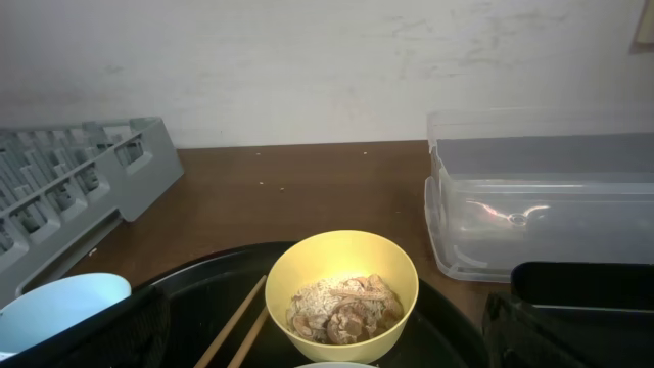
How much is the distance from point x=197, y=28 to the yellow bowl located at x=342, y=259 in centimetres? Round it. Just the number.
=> 49
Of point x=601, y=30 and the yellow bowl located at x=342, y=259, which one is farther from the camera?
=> point x=601, y=30
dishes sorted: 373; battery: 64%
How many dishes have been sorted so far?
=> 373 dishes have been sorted.
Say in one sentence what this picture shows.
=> A bowl of food and a pair of chopsticks sit on a round black surface on a brown table, with a grey rack and a clear plastic container nearby.
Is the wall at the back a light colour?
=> Yes, it's whitish.
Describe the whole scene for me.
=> A brown table stands against a scuffed pale wall, with a grey slotted rack on the left and a clear plastic bin on the right. In front is a round black surface holding a yellow bowl of food, with two chopsticks beside it. A light blue bowl is at the lower left, and dark gripper parts show along the bottom edge.
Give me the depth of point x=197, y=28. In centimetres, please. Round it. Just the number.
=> 57
